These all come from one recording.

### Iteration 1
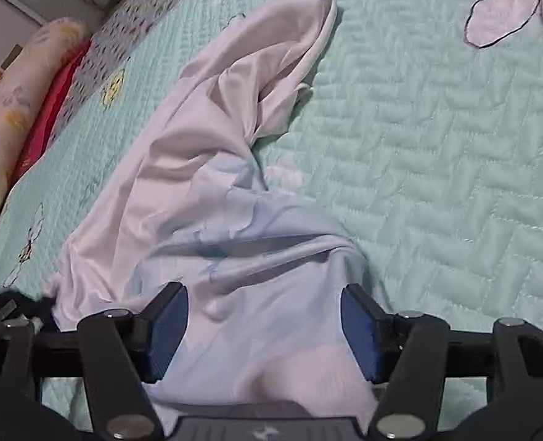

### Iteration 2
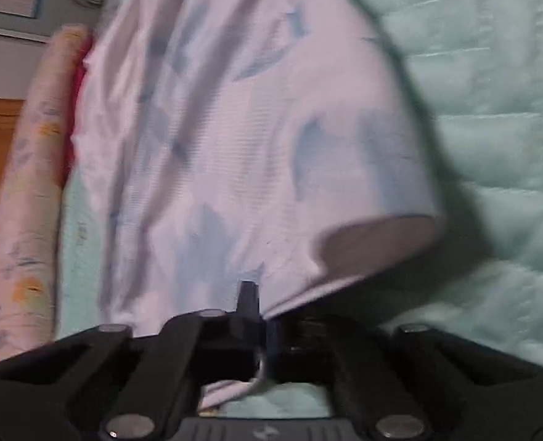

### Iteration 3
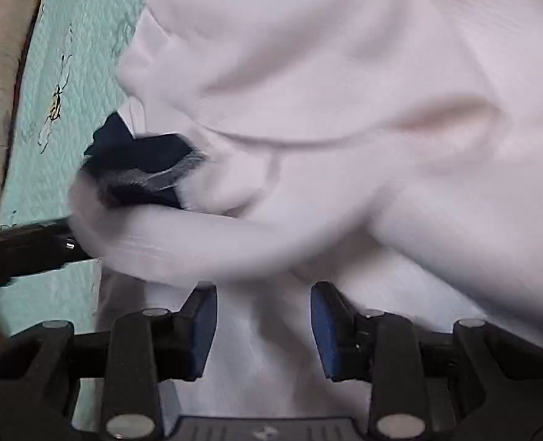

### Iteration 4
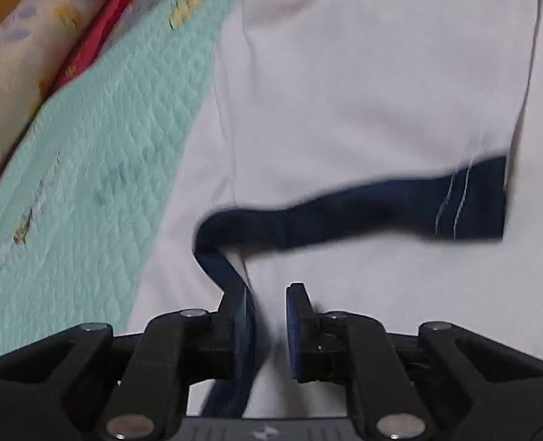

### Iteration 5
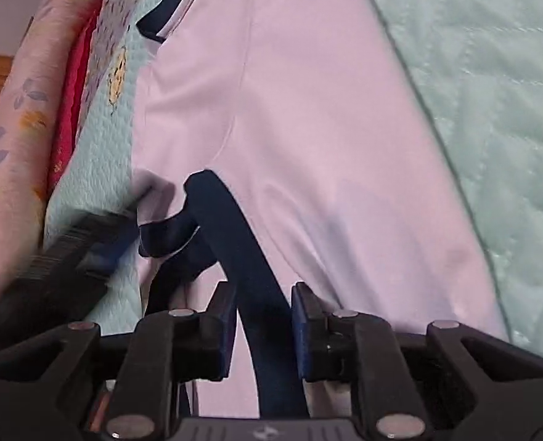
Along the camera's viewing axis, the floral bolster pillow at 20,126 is 105.2 centimeters out.
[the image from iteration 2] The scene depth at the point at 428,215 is 8.8 centimeters.
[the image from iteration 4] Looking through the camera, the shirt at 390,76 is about 21.3 centimeters away.
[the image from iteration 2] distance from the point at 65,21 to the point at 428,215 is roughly 292.0 centimeters
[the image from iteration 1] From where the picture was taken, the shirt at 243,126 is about 37.4 centimeters away.
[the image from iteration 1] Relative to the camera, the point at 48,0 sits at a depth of 226.8 centimeters.
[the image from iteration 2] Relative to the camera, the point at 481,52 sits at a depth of 8.7 centimeters.
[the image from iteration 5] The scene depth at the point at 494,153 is 10.7 centimeters.
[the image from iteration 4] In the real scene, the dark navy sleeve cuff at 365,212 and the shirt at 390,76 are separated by 7.9 centimeters, point to point.
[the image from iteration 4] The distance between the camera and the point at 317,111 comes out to 23.9 centimeters.
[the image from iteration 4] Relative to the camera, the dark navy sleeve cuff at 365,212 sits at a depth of 17.7 centimeters.
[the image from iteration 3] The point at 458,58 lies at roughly 12.2 centimeters from the camera.
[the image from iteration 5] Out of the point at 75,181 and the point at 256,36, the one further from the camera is the point at 75,181.
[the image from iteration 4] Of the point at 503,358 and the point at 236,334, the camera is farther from the point at 236,334.
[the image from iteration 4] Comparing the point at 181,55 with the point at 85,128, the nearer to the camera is the point at 181,55.
